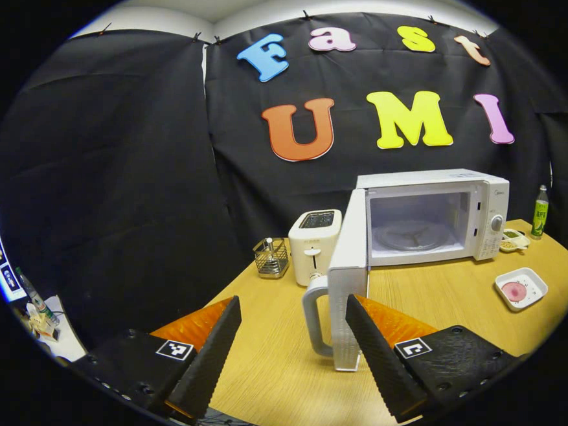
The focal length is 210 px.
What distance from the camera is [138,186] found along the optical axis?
1.983 ft

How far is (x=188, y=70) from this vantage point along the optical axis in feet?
2.212

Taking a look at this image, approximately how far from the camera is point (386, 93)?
2.076 ft

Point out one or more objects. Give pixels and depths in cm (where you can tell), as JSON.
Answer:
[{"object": "door handle", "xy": [313, 315]}, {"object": "wire basket", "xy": [272, 257]}, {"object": "wooden table", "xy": [443, 299], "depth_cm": 29.0}, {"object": "microwave door", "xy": [351, 280], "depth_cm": 13.2}, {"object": "toaster", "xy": [313, 244], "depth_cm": 42.3}]

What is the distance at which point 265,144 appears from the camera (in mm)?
805

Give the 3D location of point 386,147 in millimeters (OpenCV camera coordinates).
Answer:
(392, -291, 695)

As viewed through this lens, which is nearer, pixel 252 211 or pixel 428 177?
pixel 428 177

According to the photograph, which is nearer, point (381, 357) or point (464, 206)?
point (381, 357)

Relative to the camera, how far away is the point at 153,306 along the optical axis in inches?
24.53

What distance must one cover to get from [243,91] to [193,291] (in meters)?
1.011

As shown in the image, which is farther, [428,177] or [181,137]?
[181,137]

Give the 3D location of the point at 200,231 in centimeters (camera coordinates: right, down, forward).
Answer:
(-33.5, 8.3, 77.8)

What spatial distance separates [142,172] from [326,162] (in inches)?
27.62

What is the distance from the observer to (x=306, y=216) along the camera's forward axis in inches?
22.03

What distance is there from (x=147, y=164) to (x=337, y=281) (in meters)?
0.772

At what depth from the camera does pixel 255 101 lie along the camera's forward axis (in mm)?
780

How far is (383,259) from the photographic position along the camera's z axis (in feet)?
1.517

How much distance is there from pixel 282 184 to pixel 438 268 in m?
0.644
